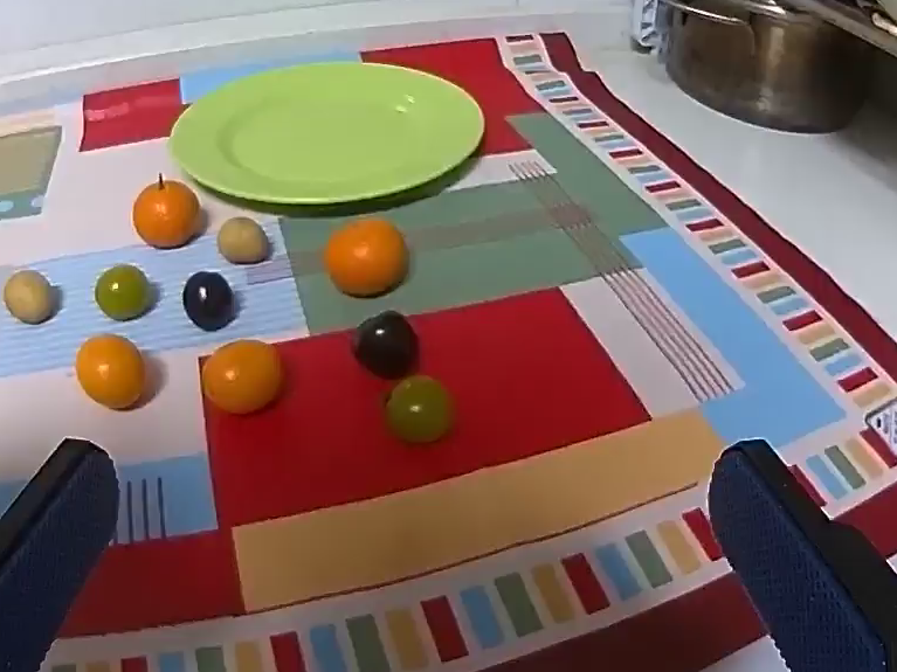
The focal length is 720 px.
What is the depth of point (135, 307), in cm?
34.4
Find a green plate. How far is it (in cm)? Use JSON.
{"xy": [309, 136], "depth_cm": 50.8}
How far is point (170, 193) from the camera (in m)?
0.392
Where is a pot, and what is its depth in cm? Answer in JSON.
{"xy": [757, 61], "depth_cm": 52.2}
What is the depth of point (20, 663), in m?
0.067
